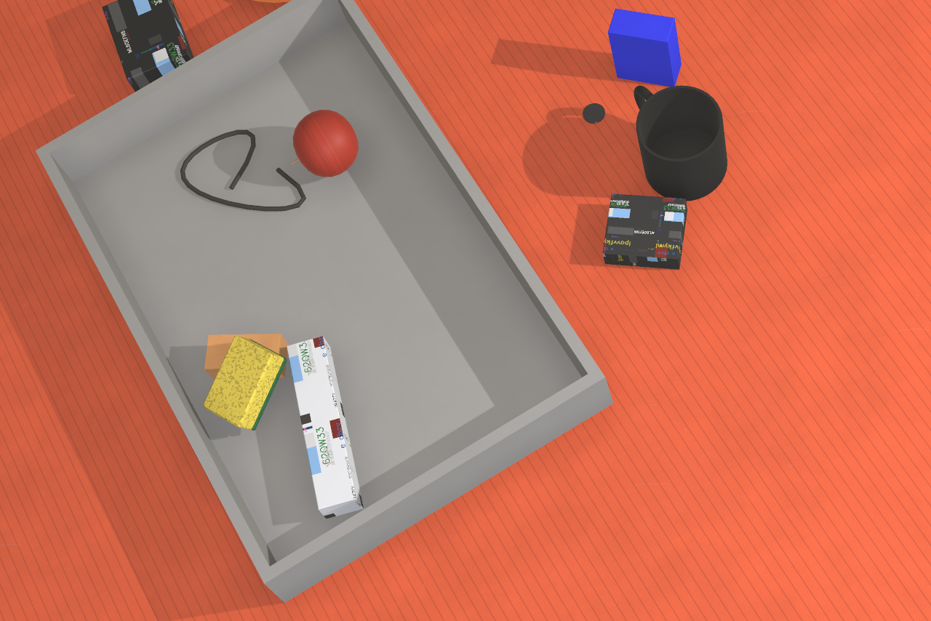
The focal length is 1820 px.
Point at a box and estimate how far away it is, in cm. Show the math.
Location: (645, 231)
Edges: (606, 228), (684, 234)
Size in the image = sqrt((684 - 606)**2 + (234 - 228)**2) = 78 px
Actual size ~ 8.3 cm
Depth = focal length * actual size / size in the image = 1820 * 8.3 / 78 = 193.7 cm
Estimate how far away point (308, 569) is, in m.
1.843
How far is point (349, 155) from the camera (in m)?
2.028
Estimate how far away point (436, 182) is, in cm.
204.6
